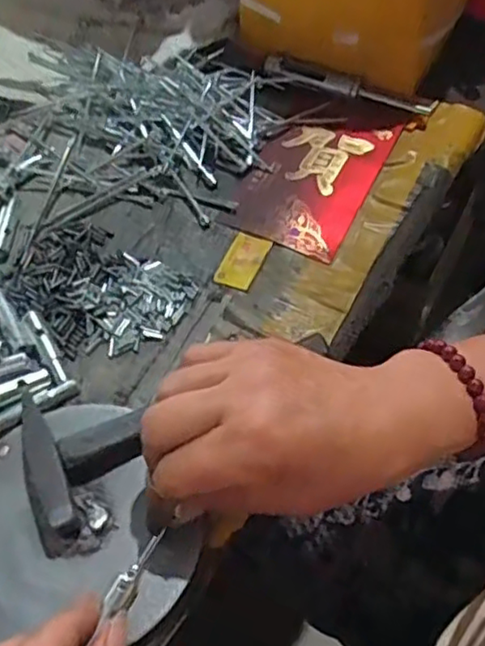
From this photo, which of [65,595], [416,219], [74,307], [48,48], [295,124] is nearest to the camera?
[65,595]

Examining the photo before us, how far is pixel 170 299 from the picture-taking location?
0.41 meters

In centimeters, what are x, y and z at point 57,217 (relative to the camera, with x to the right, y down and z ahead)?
(-12.6, -7.3, 44.9)

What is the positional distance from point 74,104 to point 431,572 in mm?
428

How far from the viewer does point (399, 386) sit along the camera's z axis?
30.9 centimetres

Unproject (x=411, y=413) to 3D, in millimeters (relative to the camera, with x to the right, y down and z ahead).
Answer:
(80, 43, 299)

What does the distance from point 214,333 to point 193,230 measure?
0.281 ft

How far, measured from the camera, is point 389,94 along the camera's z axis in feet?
1.65

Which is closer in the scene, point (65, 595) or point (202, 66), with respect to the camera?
point (65, 595)

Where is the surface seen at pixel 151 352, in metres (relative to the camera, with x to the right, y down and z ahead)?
(-0.054, 0.018, 0.392)

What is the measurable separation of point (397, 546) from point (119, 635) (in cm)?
20.2

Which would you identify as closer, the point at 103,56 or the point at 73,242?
the point at 73,242

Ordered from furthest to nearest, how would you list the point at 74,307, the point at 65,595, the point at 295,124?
the point at 295,124 → the point at 74,307 → the point at 65,595

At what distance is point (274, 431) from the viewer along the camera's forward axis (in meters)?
0.27

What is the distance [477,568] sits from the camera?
418mm

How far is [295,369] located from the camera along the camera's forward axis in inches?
11.78

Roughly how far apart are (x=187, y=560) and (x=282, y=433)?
9.2 cm

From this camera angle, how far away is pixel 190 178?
1.513ft

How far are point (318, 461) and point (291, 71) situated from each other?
1.140ft

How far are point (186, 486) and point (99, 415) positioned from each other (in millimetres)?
97

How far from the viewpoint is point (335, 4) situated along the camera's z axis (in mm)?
453

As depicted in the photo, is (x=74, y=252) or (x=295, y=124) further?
(x=295, y=124)

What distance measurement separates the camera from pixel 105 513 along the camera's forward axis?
332 millimetres
